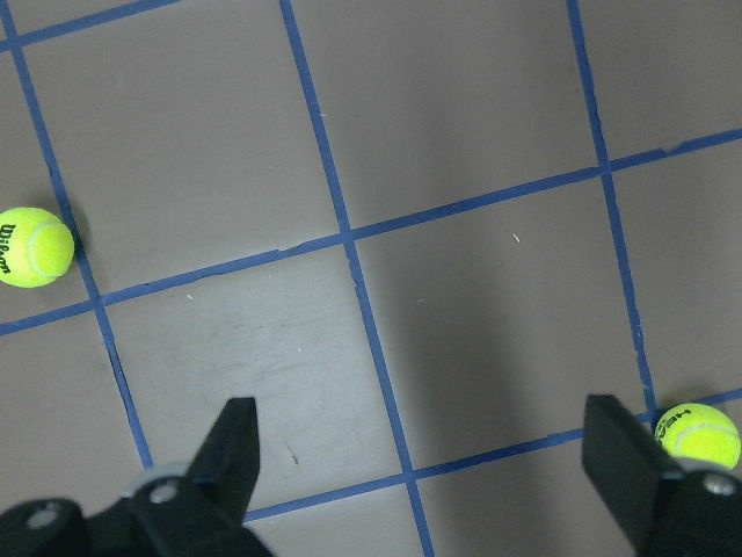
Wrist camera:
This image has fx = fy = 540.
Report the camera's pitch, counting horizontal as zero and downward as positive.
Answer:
83°
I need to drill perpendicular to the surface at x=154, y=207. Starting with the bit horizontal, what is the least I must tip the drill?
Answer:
90°
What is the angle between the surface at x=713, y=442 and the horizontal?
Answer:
23°
